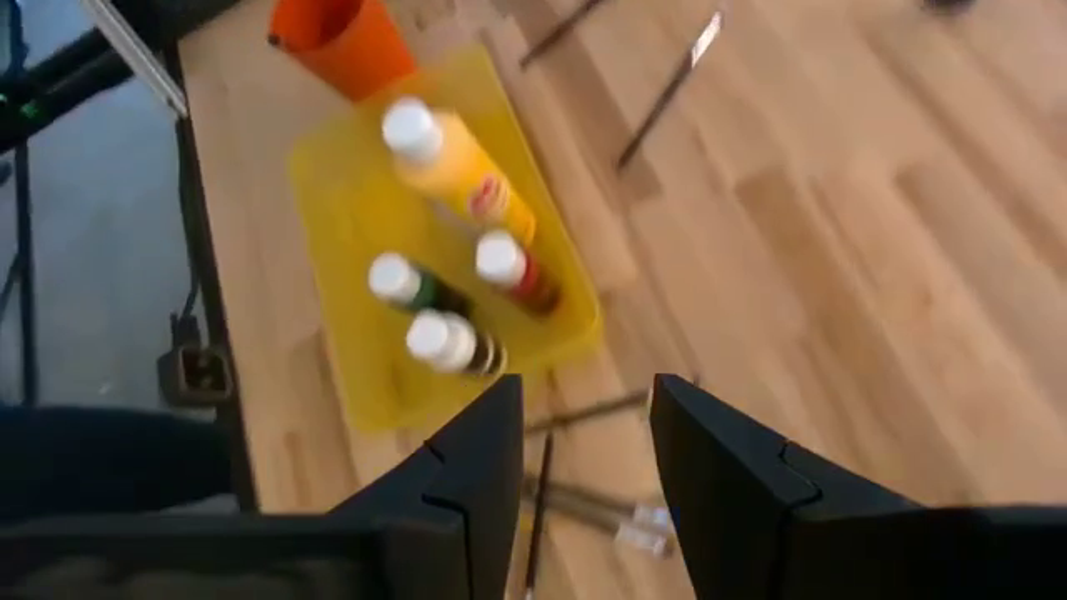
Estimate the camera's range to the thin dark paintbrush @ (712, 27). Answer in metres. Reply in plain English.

Relative to the camera, the thin dark paintbrush @ (712, 27) sits at a depth of 0.431 metres.

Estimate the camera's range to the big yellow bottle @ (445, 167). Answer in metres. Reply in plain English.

Relative to the camera, the big yellow bottle @ (445, 167) sits at a depth of 0.304 metres.

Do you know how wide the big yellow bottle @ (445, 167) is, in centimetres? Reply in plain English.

The real width of the big yellow bottle @ (445, 167) is roughly 4.1 centimetres.

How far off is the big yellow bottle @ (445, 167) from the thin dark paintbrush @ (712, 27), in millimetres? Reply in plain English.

Going straight from the thin dark paintbrush @ (712, 27) to the big yellow bottle @ (445, 167) covers 271 millimetres.

